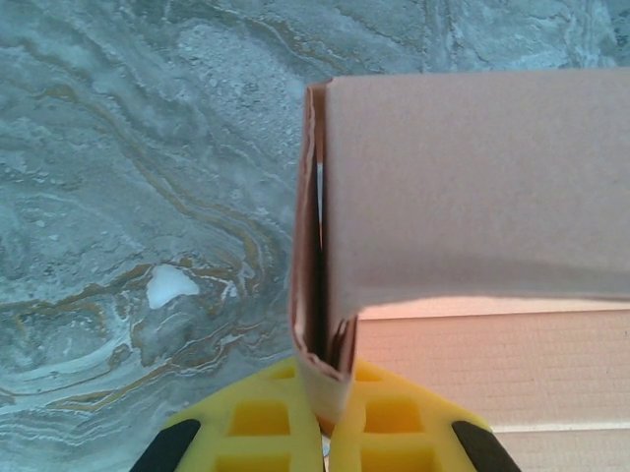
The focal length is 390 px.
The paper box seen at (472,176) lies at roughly 6.3 centimeters from the camera.
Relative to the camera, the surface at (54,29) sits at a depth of 16.0 centimeters.
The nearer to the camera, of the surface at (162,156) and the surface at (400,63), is the surface at (162,156).
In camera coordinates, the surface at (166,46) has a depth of 18.3 centimeters.
